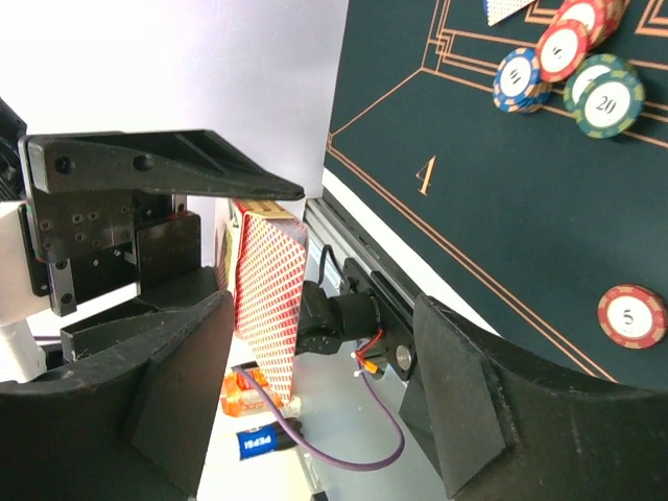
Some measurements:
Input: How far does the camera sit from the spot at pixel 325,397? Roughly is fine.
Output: ~77 cm
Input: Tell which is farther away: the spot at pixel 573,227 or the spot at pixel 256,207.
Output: The spot at pixel 573,227
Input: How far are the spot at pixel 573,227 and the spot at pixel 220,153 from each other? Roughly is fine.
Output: ~25 cm
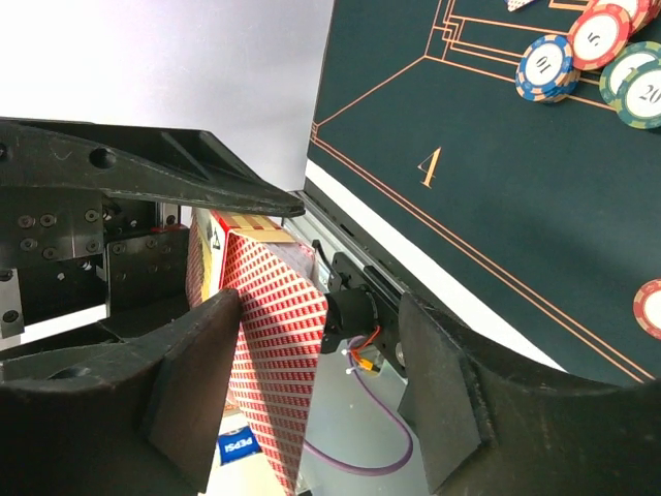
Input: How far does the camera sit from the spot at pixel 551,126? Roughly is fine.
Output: ~32 cm
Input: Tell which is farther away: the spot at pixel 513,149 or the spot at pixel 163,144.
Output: The spot at pixel 513,149
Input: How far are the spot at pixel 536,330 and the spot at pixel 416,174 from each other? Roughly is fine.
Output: ~20 cm
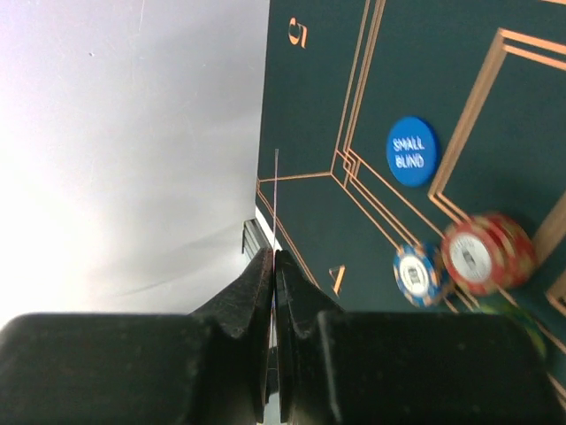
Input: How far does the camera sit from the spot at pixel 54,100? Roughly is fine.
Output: ~46 cm
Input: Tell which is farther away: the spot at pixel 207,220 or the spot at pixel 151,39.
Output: The spot at pixel 207,220
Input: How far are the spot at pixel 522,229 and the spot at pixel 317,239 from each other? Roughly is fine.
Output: ~26 cm
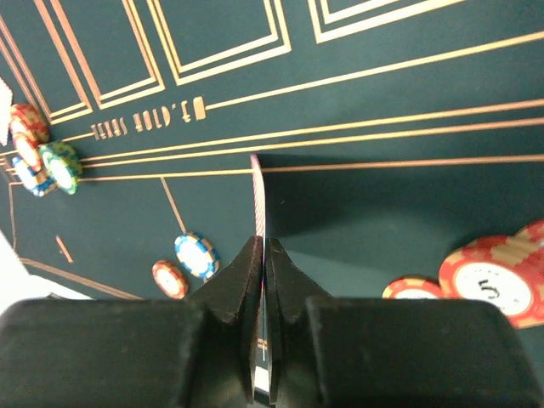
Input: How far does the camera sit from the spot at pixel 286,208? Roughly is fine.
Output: ~19 cm
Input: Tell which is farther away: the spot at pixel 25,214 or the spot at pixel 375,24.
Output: The spot at pixel 25,214
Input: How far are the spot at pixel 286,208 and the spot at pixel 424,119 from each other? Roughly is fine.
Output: ~9 cm
